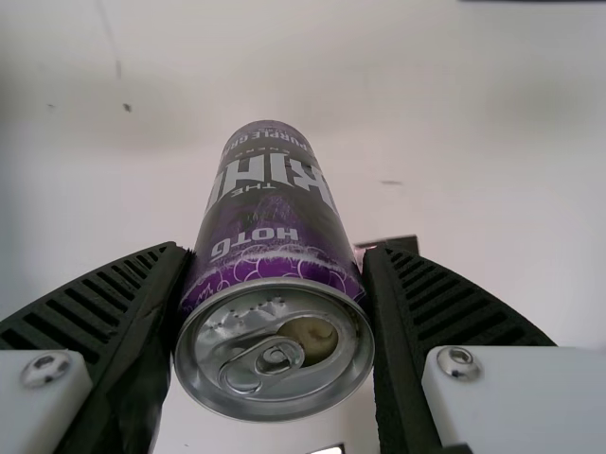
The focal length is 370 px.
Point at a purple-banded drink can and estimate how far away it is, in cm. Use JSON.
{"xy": [276, 344], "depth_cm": 10.0}
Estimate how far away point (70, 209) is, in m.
0.304
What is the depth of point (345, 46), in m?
0.374
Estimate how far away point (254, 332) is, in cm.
9.8
